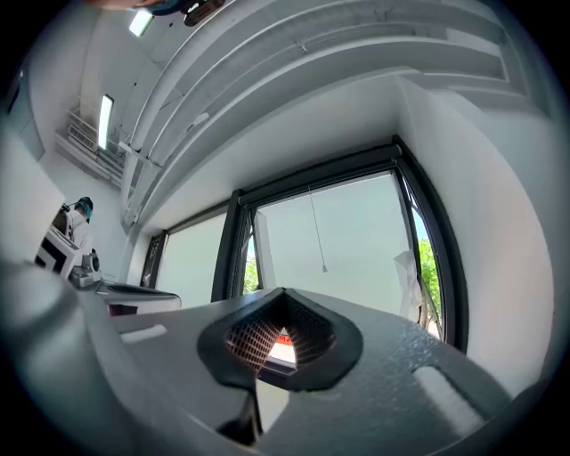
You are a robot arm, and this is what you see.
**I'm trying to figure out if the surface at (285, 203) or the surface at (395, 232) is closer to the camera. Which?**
the surface at (395, 232)

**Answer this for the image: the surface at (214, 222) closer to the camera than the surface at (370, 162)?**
no

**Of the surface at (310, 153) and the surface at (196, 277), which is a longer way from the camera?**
the surface at (196, 277)

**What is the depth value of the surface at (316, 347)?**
6.4 centimetres

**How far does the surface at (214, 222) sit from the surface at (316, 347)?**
113.7 centimetres

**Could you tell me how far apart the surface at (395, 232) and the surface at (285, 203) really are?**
56.4 centimetres

